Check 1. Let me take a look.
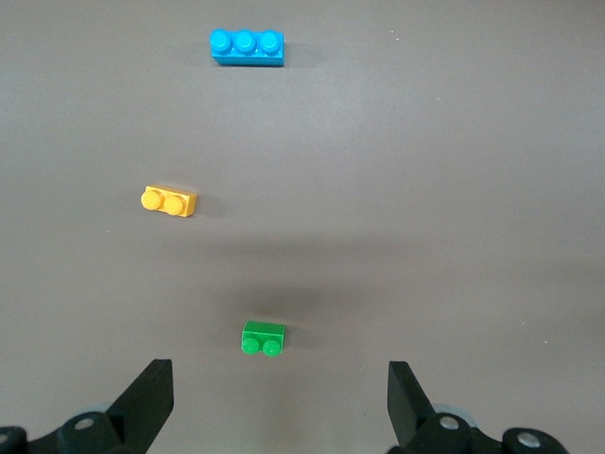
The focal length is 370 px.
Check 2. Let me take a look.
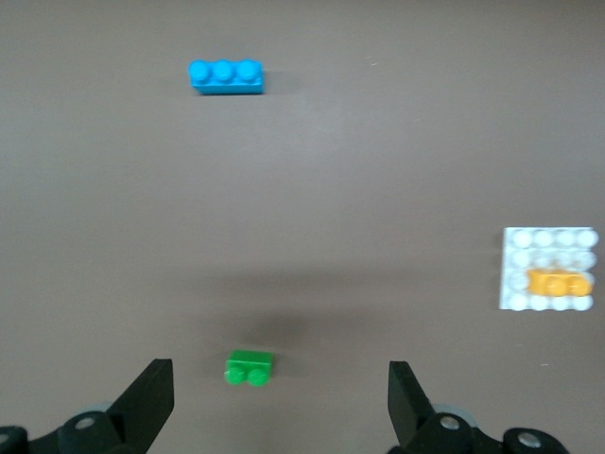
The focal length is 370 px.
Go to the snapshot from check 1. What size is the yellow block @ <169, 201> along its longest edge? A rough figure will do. 7 cm.
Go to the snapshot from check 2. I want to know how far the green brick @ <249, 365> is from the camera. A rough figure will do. 54 cm.
